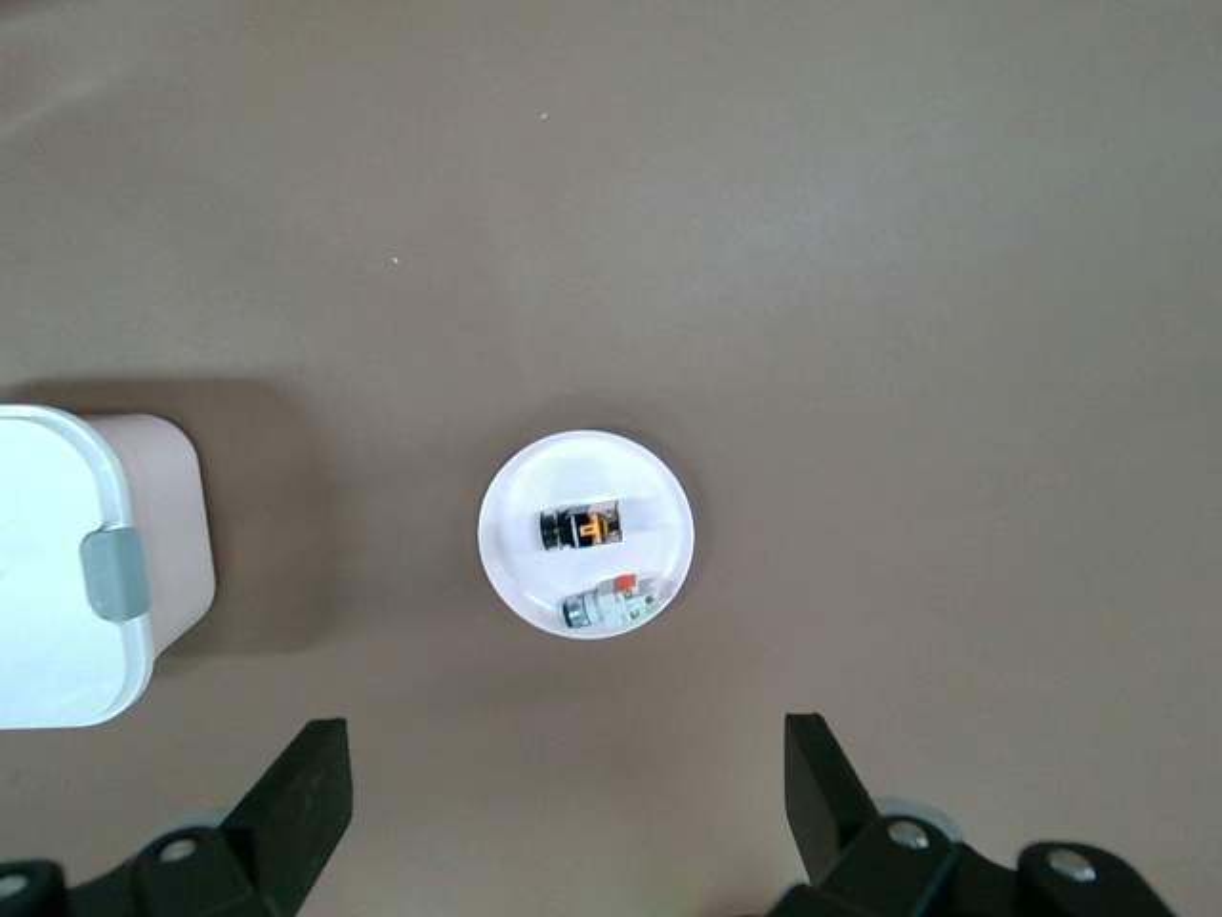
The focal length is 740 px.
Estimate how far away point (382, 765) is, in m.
0.70
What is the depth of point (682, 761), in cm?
68.6
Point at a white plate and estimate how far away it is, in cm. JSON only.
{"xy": [583, 467], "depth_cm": 62.8}
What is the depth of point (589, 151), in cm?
58.7
